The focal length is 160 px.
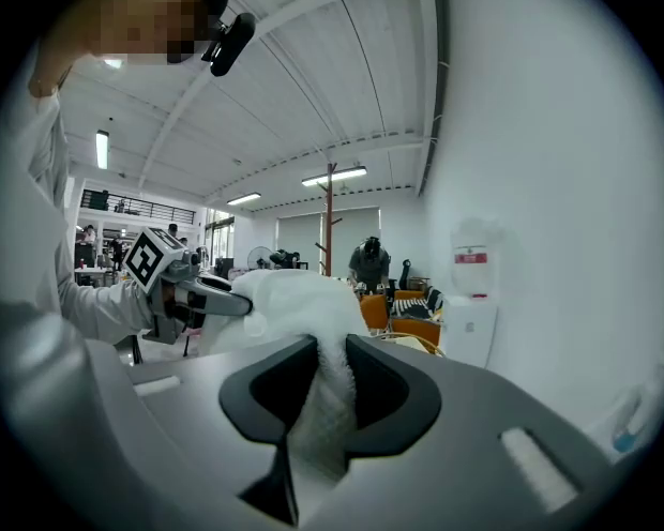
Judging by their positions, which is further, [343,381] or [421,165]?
[421,165]

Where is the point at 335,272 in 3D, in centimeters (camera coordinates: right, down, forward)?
(10.3, 19.1, 441.6)

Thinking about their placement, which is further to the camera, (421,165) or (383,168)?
(383,168)

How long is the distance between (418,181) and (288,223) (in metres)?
3.674

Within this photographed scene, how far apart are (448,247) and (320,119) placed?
2316 millimetres

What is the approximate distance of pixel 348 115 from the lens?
151.5 centimetres

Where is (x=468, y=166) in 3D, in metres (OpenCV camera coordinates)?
(1.111, -0.793, 0.922)

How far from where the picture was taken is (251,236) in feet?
15.860

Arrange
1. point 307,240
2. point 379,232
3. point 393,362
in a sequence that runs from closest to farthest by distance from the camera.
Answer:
1. point 393,362
2. point 379,232
3. point 307,240

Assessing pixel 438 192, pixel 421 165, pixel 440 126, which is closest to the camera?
pixel 440 126

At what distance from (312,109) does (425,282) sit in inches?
137.15

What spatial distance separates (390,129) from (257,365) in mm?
2640

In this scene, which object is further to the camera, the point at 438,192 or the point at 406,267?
the point at 406,267

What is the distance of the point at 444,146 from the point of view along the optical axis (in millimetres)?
1334

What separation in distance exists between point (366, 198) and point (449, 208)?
2636mm

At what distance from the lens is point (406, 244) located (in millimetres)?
3559

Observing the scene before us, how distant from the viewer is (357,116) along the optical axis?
60.24 inches

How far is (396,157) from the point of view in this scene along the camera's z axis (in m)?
2.351

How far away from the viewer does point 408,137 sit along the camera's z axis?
1717mm

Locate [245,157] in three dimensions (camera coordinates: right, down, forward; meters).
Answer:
(-1.542, -1.875, 2.313)

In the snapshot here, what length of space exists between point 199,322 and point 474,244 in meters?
1.177

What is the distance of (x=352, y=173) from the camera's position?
2.376 metres

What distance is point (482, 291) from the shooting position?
73.4 cm
